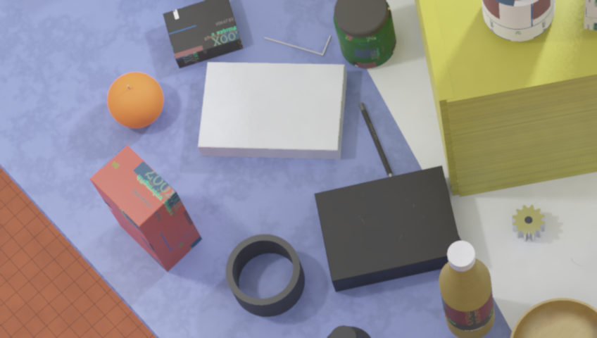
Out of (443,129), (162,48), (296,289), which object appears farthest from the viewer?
(162,48)

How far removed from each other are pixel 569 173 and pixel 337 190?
0.952ft

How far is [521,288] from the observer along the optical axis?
6.835ft

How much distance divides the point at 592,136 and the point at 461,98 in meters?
0.227

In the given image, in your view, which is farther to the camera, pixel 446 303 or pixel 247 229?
pixel 247 229

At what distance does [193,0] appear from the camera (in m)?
2.302

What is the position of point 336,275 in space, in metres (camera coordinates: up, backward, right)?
(-0.131, -2.078, 0.047)

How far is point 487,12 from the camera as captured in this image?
1.865 meters

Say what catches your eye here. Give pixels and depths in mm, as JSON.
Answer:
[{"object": "pen", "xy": [375, 139], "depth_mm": 2178}]

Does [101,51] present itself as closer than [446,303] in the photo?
No

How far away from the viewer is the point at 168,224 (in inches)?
81.11

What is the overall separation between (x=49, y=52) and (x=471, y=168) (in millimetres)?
618

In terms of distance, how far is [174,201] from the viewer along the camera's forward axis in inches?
79.89

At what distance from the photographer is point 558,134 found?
2004mm

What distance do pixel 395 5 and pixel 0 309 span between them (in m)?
1.203

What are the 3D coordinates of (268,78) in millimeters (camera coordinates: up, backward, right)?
(118, -2206, -39)

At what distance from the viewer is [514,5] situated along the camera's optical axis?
1.812m

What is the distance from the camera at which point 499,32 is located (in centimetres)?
188.3
